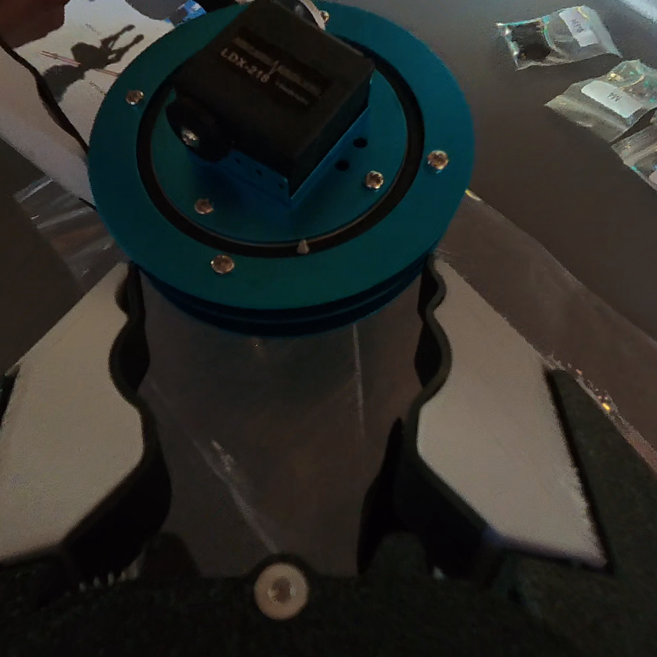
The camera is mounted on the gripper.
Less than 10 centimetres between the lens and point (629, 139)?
No.

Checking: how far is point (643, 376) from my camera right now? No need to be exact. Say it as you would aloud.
Twenty centimetres.

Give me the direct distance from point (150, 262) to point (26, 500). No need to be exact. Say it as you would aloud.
Seven centimetres.

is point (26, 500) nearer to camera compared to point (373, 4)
Yes.

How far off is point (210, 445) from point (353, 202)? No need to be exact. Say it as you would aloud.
Eleven centimetres.

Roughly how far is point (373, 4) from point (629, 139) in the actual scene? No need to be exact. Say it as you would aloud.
Seventeen centimetres.

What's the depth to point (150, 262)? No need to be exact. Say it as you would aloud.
Twelve centimetres.

